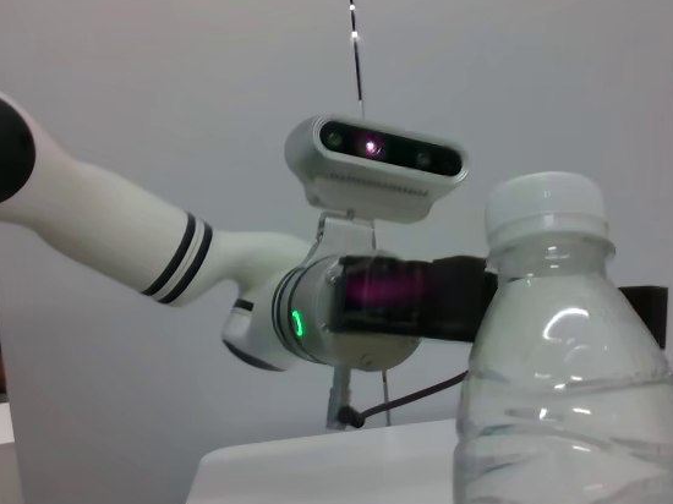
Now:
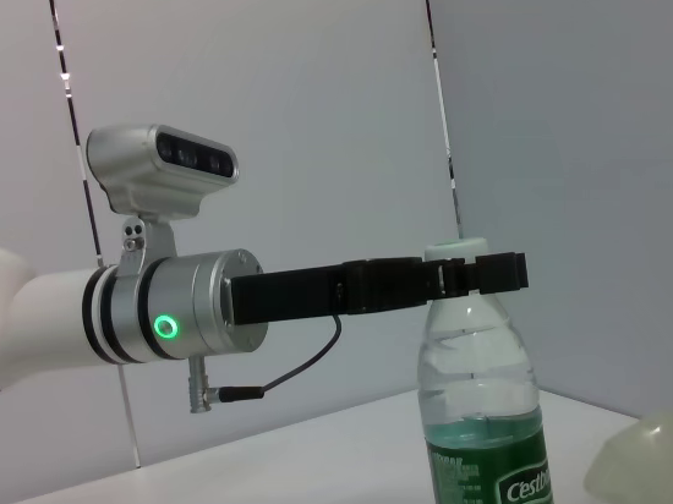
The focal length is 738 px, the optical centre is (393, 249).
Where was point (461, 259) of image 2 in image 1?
moved
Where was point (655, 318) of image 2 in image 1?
out of view
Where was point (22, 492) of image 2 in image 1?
[291, 429]
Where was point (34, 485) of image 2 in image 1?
[301, 424]
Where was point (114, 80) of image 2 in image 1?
[398, 66]
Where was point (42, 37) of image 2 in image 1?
[340, 26]
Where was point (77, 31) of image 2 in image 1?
[371, 20]
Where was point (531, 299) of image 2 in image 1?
out of view
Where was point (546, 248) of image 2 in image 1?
out of view
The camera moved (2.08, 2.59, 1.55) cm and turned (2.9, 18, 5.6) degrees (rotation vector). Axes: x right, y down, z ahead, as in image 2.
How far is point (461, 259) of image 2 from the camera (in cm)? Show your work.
Same point in image 1: it moved, so can't triangulate
Depth ~ 36.3 cm
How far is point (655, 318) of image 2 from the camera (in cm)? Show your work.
Same point in image 1: out of view, so can't triangulate
Depth ~ 63.4 cm
